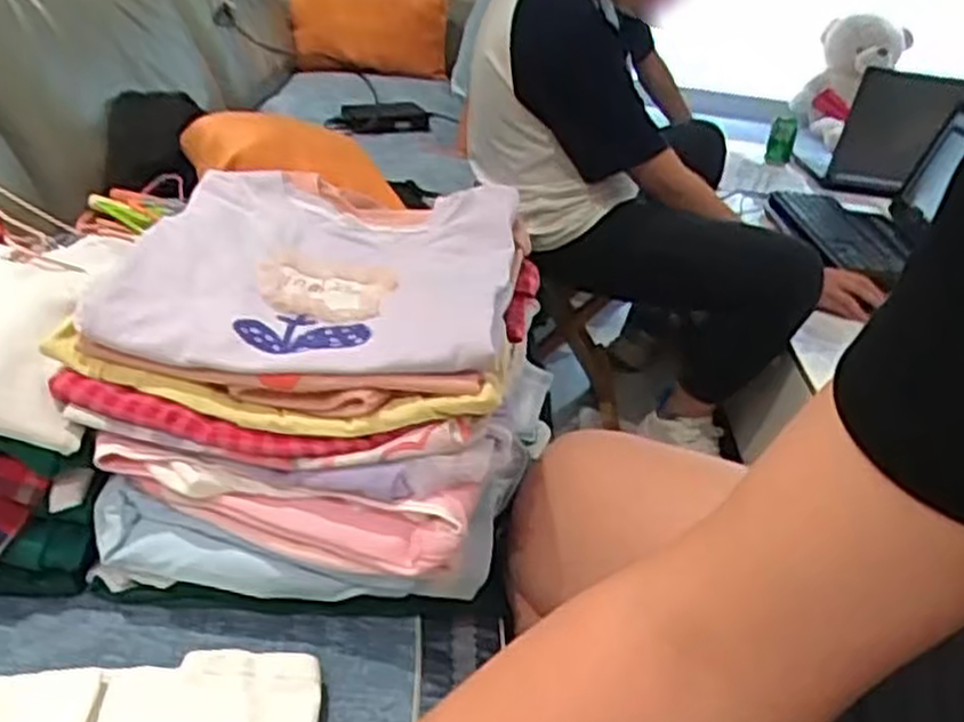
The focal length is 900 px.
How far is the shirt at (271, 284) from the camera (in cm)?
69.9
